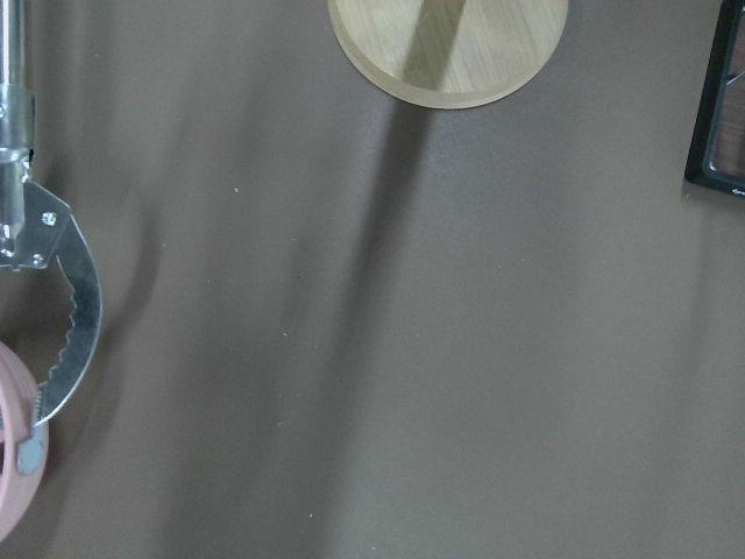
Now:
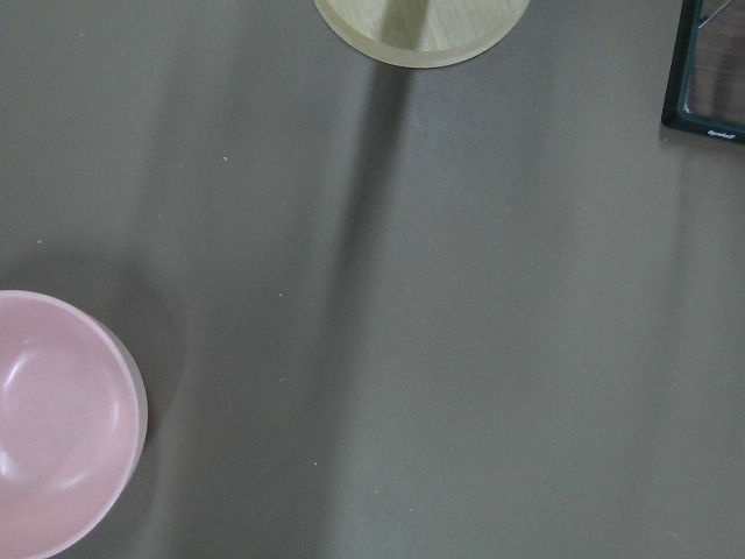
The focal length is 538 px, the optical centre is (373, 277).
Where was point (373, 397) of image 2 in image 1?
[374, 448]
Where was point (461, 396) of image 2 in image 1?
[467, 452]
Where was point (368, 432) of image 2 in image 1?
[368, 485]
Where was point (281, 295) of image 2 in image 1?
[284, 334]
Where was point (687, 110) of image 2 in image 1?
[712, 167]
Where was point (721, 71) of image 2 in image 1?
out of view
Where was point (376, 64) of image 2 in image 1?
[396, 102]
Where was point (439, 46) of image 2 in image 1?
[462, 87]
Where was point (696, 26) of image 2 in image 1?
[724, 83]
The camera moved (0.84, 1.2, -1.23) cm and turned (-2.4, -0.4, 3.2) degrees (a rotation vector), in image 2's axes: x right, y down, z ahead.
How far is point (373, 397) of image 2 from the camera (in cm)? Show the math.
In image 1: (374, 448)
Lens distortion: small
Corrected for the turn = (374, 448) rotated by (2.4, 0.4, -3.2) degrees = (387, 423)
Parallax in y = 423 - 397 = 26 px
Pixels from centre = 423 - 277 = 146 px
Depth = (focal length * move down - pixels from centre * move ahead) / parallax = (538 * 1.2 - 146 * (-1.23)) / 26 = (645.6 - (-179.58)) / 26 = 825.18 / 26 = 31.7 cm
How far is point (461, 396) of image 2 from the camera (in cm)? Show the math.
In image 1: (467, 452)
Lens distortion: small
Corrected for the turn = (467, 452) rotated by (2.4, 0.4, -3.2) degrees = (479, 422)
Parallax in y = 422 - 396 = 26 px
Pixels from centre = 422 - 277 = 145 px
Depth = (focal length * move down - pixels from centre * move ahead) / parallax = (538 * 1.2 - 145 * (-1.23)) / 26 = (645.6 - (-178.35)) / 26 = 823.95 / 26 = 31.7 cm
